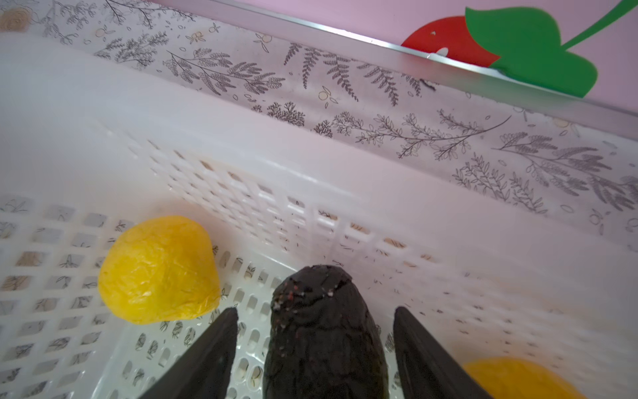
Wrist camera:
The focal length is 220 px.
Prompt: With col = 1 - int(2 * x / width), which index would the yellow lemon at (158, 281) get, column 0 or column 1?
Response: column 1

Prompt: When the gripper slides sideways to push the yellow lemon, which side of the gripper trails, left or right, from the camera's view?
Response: right

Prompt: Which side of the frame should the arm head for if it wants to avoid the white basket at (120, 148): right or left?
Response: right

